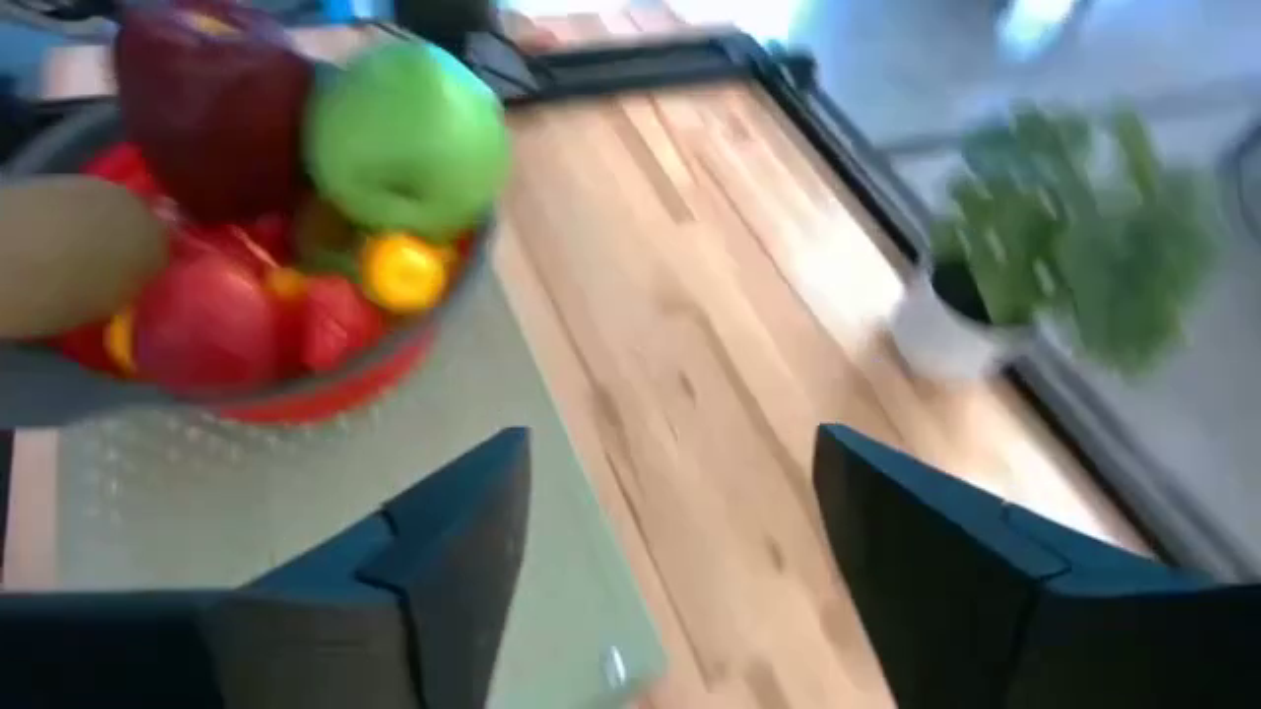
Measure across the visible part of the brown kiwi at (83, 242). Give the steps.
Actual size ≈ 5.4 cm
Endpoints: (83, 176), (83, 323)
Size in the image = 323 - 176 = 147 px
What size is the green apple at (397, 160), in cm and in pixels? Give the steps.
Actual size ≈ 7.6 cm
Endpoints: (364, 227), (450, 56)
Size in the image = sqrt((450 - 364)^2 + (227 - 56)^2) = 191 px
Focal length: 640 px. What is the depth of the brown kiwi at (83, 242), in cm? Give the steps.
Depth = focal length * actual size / size in the image = 640 * 5.4 / 147 = 23.5 cm
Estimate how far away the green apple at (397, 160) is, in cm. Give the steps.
Depth = focal length * actual size / size in the image = 640 * 7.6 / 191 = 25.5 cm
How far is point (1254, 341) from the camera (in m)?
1.91
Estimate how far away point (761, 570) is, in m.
0.43
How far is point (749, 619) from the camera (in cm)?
41.4
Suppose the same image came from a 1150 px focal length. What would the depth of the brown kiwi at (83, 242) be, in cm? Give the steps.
Depth = focal length * actual size / size in the image = 1150 * 5.4 / 147 = 42.2 cm
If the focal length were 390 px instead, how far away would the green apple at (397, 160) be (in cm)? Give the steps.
Depth = focal length * actual size / size in the image = 390 * 7.6 / 191 = 15.5 cm
